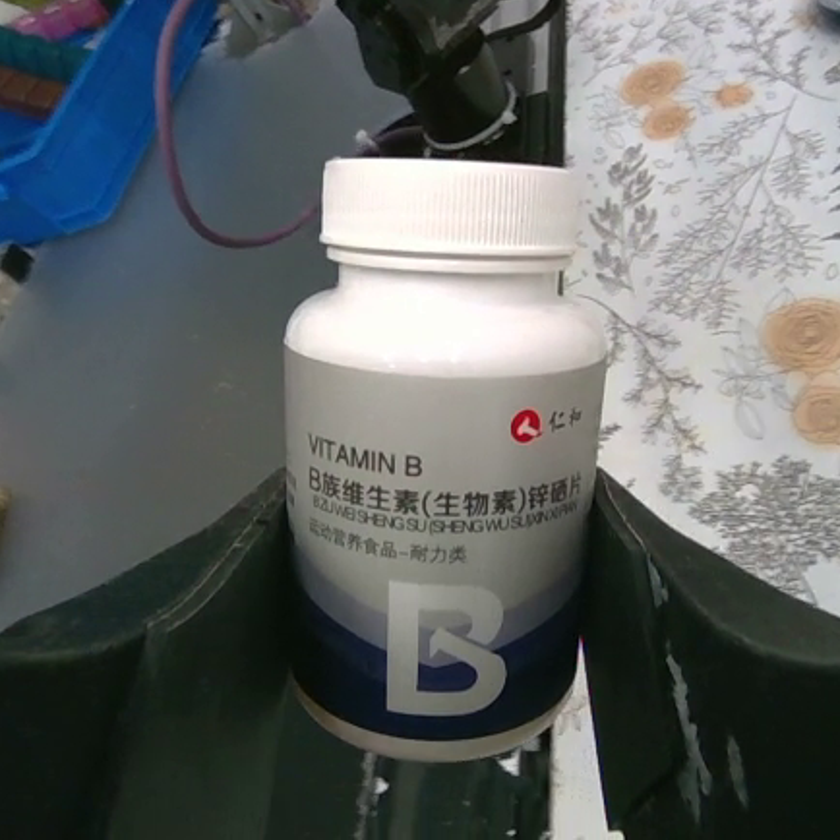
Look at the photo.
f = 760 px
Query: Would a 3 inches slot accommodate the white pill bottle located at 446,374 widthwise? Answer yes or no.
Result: yes
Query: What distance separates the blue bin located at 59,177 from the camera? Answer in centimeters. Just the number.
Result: 65.0
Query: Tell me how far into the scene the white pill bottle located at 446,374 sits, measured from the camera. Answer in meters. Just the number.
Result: 0.096
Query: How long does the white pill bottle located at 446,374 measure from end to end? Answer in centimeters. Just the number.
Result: 8.6
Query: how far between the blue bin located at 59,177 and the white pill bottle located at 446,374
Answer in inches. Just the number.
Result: 26.5
